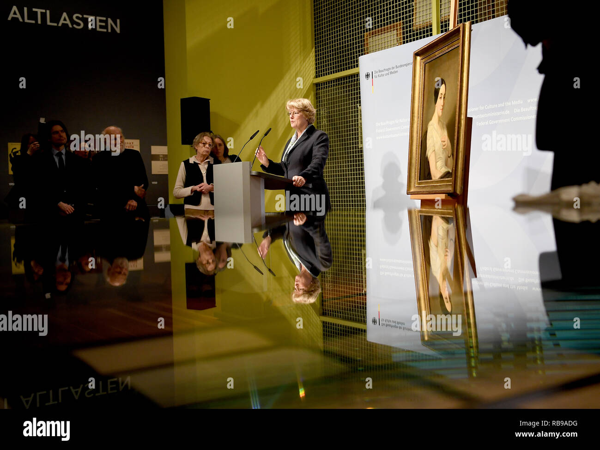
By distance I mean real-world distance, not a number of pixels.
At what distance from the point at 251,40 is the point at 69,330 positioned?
722 cm

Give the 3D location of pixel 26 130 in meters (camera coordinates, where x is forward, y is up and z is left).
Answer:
(6.47, 1.27, 3.65)

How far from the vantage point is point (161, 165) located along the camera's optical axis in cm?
734

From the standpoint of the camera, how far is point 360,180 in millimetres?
7179

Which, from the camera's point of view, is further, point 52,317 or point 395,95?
point 395,95

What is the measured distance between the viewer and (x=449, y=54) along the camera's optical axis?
415cm

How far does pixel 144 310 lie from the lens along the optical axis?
1104mm

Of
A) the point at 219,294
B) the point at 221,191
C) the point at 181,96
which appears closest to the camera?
the point at 219,294

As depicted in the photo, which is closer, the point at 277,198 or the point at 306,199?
the point at 306,199

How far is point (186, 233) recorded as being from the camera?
342 centimetres

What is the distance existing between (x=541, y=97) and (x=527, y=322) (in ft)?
14.6

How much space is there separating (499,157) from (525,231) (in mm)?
2589

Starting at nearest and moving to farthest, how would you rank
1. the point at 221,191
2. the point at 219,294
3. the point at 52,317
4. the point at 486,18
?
the point at 52,317 → the point at 219,294 → the point at 221,191 → the point at 486,18

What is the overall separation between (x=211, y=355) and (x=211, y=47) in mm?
7021

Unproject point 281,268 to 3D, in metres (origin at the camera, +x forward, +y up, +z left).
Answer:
(1.72, -0.15, 0.07)

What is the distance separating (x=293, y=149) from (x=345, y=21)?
4.02 meters

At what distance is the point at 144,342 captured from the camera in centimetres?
83

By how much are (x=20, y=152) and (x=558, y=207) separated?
6.30 m

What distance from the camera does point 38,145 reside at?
493 cm

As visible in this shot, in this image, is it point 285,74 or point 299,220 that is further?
point 285,74

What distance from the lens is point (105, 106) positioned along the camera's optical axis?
6.97m

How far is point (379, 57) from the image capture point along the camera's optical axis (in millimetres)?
6336

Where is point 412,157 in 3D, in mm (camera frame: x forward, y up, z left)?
(4843, 671, -1121)
